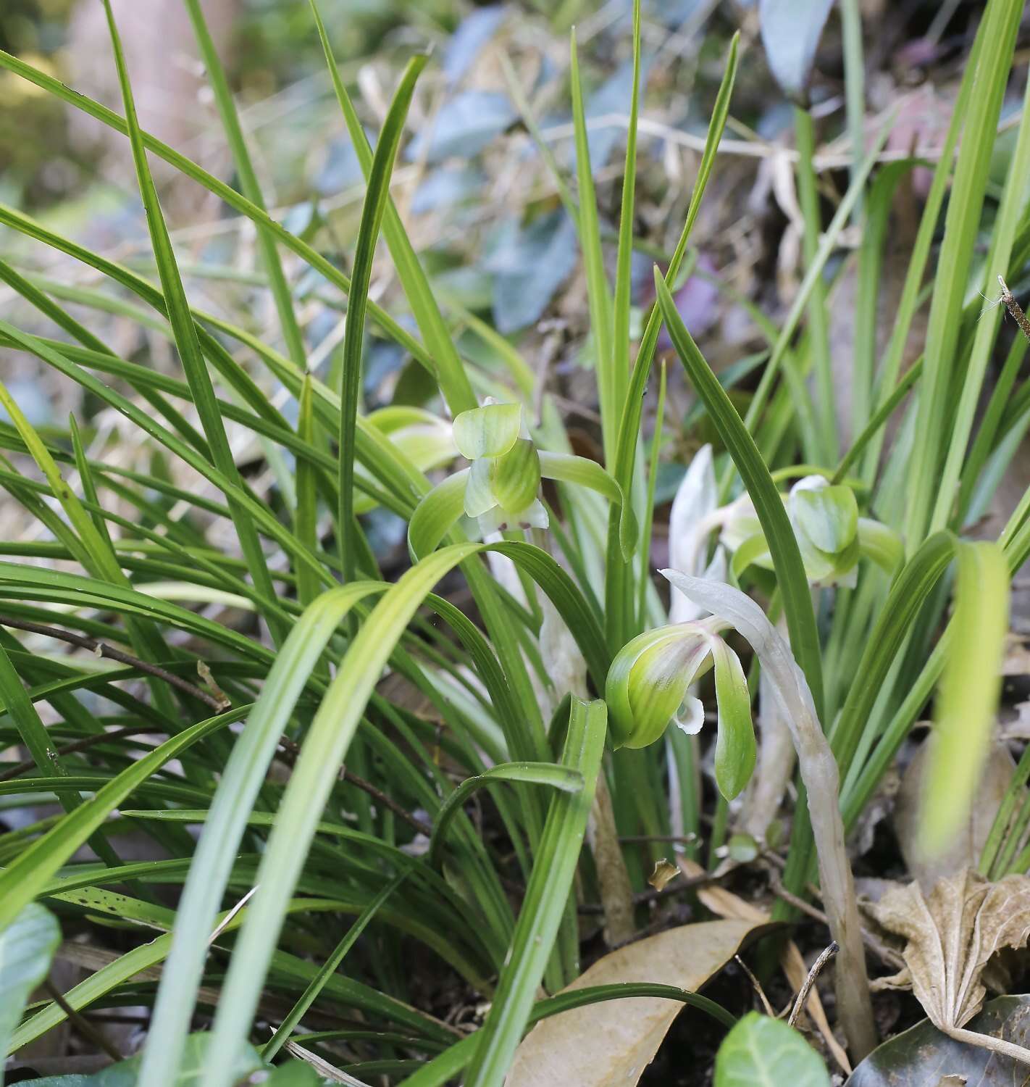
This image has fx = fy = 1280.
Question: Find the depth of the brown twig located at [365, 788]. Answer in cm.
Answer: Looks like 27.6 centimeters.

Question: If you measured straight from the long narrow green leaf located at [643, 369] to the brown twig located at [365, 788] with a ruler, what would you get, in cm?
Answer: roughly 10.9 centimeters

Question: what is distance of the dried stem sheath located at [814, 787] to the camera
Answer in cm.
Answer: I'd estimate 24.2 centimeters.

Question: Find the distance between the spot at pixel [1005, 251] and the dried stem sheath located at [814, 787]. Answer in cm.
Answer: 12.4 centimeters or so.

Question: What's the depth to the long narrow green leaf located at [643, 369], in cm?
Answer: The depth is 24.1 centimeters.

Question: What's the depth to the spot at pixel [986, 903], in cm?
Answer: It's roughly 26.5 centimeters from the lens.

